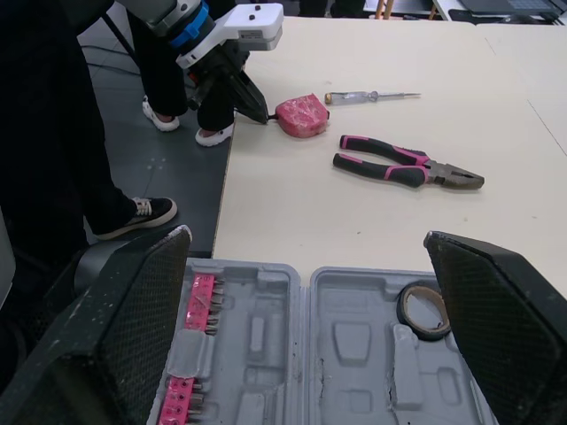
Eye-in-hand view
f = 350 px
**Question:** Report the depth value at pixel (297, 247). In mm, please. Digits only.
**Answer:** 317

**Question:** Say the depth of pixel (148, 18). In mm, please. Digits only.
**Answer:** 334

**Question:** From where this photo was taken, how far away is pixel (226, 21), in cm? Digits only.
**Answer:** 35.0

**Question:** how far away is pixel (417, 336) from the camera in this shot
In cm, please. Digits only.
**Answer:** 25.6

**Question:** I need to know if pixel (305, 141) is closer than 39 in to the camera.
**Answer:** yep

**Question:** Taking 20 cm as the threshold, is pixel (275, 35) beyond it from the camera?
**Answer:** yep

